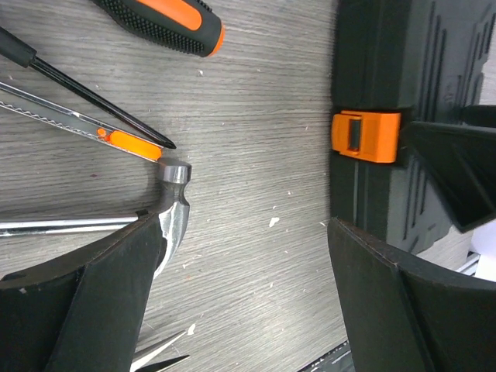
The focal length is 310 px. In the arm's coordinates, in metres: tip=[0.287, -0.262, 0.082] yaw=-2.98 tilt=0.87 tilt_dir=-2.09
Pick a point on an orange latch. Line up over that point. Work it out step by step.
Orange latch: pixel (364, 136)
Spot straight below the gripper: (184, 192)
Gap right in the picture ~ 0.129 m
Gap up in the picture ~ 0.035 m
Picture right, in the arm's axes = (cos(yaw), sin(yaw)) = (cos(-2.98), sin(-2.98)) = (-0.987, -0.161)
Picture up, in the arm's axes = (-sin(yaw), cos(yaw)) = (0.161, -0.987)
Move = gap right * picture right + gap up * picture up = 0.129 * (-0.987, -0.161) + 0.035 * (0.161, -0.987) = (-0.122, -0.055) m
New position = tip + move = (0.287, -0.262) + (-0.122, -0.055) = (0.165, -0.317) m
Distance to move = sqrt((-0.122)**2 + (-0.055)**2) = 0.134 m
Lined up to begin with (within 0.02 m)? 0.134 >= 0.02, so no
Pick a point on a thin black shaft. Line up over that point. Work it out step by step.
Thin black shaft: pixel (43, 67)
Spot straight below the gripper: (184, 192)
Gap right in the picture ~ -0.070 m
Gap up in the picture ~ 0.071 m
Picture right, in the arm's axes = (cos(yaw), sin(yaw)) = (cos(-2.98), sin(-2.98)) = (-0.987, -0.161)
Picture up, in the arm's axes = (-sin(yaw), cos(yaw)) = (0.161, -0.987)
Move = gap right * picture right + gap up * picture up = -0.070 * (-0.987, -0.161) + 0.071 * (0.161, -0.987) = (0.081, -0.059) m
New position = tip + move = (0.287, -0.262) + (0.081, -0.059) = (0.368, -0.321) m
Distance to move = sqrt(0.081**2 + (-0.059)**2) = 0.100 m
Lined up to begin with (within 0.02 m)? 0.100 >= 0.02, so no
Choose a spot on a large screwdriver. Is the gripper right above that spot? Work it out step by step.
Large screwdriver: pixel (184, 26)
Spot straight below the gripper: (184, 192)
Gap right in the picture ~ -0.010 m
Gap up in the picture ~ 0.093 m
Picture right, in the arm's axes = (cos(yaw), sin(yaw)) = (cos(-2.98), sin(-2.98)) = (-0.987, -0.161)
Picture up, in the arm's axes = (-sin(yaw), cos(yaw)) = (0.161, -0.987)
Move = gap right * picture right + gap up * picture up = -0.010 * (-0.987, -0.161) + 0.093 * (0.161, -0.987) = (0.025, -0.090) m
New position = tip + move = (0.287, -0.262) + (0.025, -0.090) = (0.312, -0.352) m
Distance to move = sqrt(0.025**2 + (-0.090)**2) = 0.093 m
Lined up (within 0.02 m)? 0.093 >= 0.02, so no
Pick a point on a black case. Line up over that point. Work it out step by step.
Black case: pixel (411, 57)
Spot straight below the gripper: (184, 192)
Gap right in the picture ~ 0.137 m
Gap up in the picture ~ 0.089 m
Picture right, in the arm's axes = (cos(yaw), sin(yaw)) = (cos(-2.98), sin(-2.98)) = (-0.987, -0.161)
Picture up, in the arm's axes = (-sin(yaw), cos(yaw)) = (0.161, -0.987)
Move = gap right * picture right + gap up * picture up = 0.137 * (-0.987, -0.161) + 0.089 * (0.161, -0.987) = (-0.121, -0.110) m
New position = tip + move = (0.287, -0.262) + (-0.121, -0.110) = (0.166, -0.372) m
Distance to move = sqrt((-0.121)**2 + (-0.110)**2) = 0.164 m
Lined up to begin with (within 0.02 m)? 0.164 >= 0.02, so no
